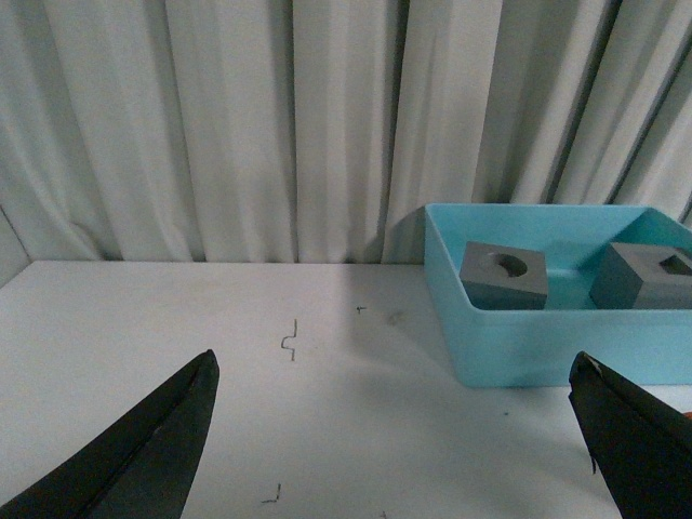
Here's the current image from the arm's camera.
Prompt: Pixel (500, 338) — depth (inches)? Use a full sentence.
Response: The camera sees pixel (500, 338) at a depth of 15.2 inches.

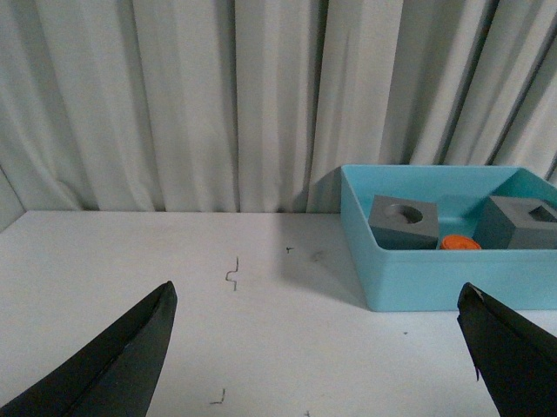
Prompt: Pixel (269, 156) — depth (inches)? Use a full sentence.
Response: The camera sees pixel (269, 156) at a depth of 22.1 inches.

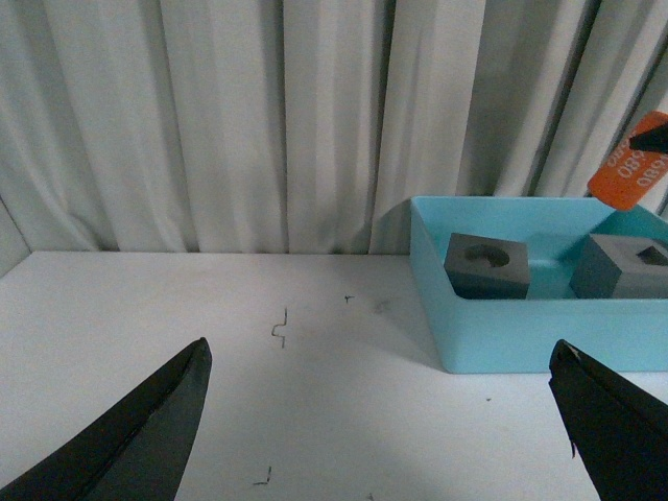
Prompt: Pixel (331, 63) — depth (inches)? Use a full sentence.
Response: The camera sees pixel (331, 63) at a depth of 18.5 inches.

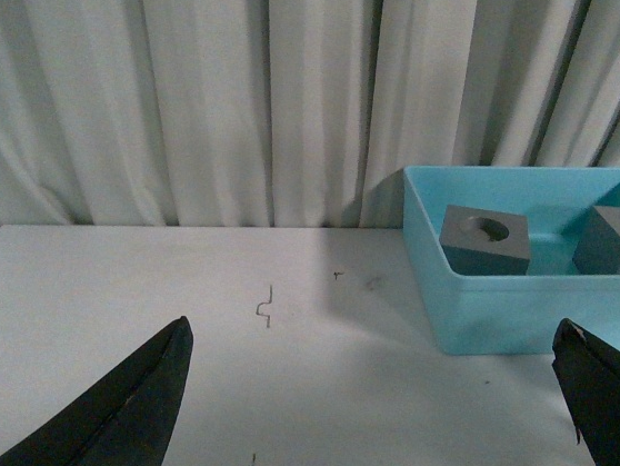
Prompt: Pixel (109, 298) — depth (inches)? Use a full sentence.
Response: The camera sees pixel (109, 298) at a depth of 20.0 inches.

